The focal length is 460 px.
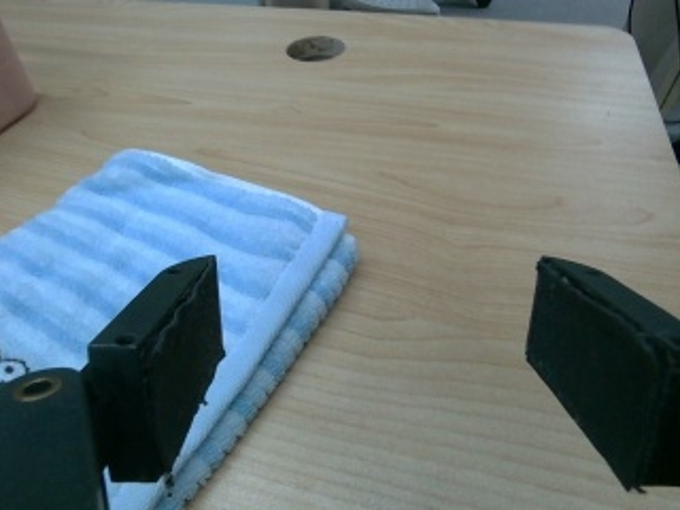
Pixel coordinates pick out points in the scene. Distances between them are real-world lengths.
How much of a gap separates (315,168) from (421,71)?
0.455 ft

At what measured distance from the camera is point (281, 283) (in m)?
0.187

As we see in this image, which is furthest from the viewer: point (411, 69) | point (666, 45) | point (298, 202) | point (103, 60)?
point (666, 45)

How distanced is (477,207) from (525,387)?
10.1cm

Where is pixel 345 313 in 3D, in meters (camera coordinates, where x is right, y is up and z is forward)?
(0.002, -0.025, 0.199)

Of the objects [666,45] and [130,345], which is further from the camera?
[666,45]

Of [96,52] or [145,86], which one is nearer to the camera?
[145,86]

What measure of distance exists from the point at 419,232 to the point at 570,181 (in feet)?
0.306

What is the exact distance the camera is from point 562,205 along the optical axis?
23.9 cm

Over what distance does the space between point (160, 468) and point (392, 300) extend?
14.3cm

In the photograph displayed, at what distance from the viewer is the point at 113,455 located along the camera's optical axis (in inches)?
2.68

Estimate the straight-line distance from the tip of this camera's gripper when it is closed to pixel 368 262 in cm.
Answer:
10.5

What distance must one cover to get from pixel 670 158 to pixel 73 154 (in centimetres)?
36.0

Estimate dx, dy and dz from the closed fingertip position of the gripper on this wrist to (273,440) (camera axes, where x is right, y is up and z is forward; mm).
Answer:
(-31, -59, 50)

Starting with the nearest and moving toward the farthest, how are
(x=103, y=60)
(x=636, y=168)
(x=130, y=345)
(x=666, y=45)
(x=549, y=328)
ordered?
1. (x=130, y=345)
2. (x=549, y=328)
3. (x=636, y=168)
4. (x=103, y=60)
5. (x=666, y=45)

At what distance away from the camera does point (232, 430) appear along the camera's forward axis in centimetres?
16.0

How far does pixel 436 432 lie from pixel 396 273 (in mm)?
74

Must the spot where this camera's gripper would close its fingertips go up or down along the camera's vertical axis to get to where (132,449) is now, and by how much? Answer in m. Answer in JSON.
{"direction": "down", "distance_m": 0.022}

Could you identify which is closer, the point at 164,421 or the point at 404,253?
the point at 164,421

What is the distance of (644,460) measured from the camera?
67 mm

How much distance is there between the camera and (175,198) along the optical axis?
0.751 feet

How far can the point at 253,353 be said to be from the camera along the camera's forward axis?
16.9cm

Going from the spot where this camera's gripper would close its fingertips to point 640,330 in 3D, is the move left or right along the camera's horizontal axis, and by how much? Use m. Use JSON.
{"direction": "right", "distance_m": 0.037}

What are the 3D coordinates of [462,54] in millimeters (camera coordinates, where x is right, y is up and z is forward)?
(96, 158, 362)

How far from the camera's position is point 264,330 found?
0.573 ft

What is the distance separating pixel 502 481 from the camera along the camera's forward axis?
0.151 meters

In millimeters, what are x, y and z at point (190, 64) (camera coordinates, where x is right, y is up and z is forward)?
(-122, 154, 372)
